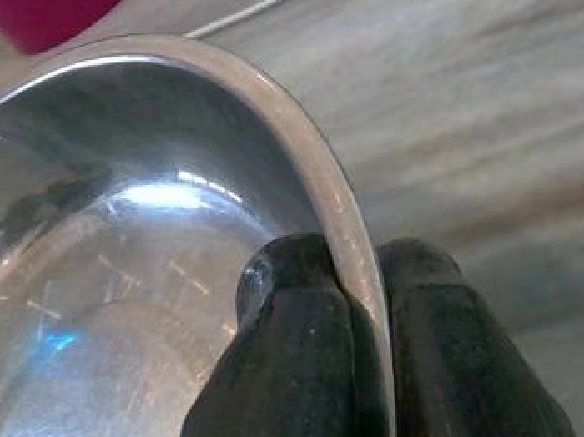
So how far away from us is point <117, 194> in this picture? About 16.4 centimeters
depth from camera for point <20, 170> About 16.3 centimeters
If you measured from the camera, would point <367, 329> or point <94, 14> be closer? Point <367, 329>
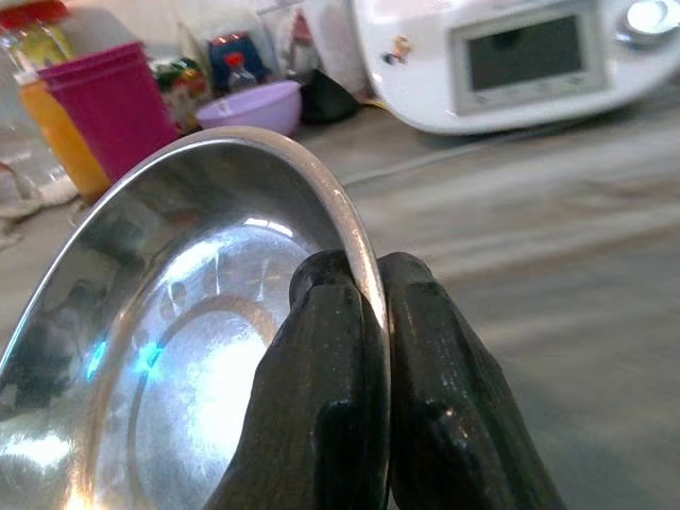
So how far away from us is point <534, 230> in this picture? About 25.8 centimeters
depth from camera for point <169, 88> About 59.0 centimeters
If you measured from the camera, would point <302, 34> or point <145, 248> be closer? Point <145, 248>
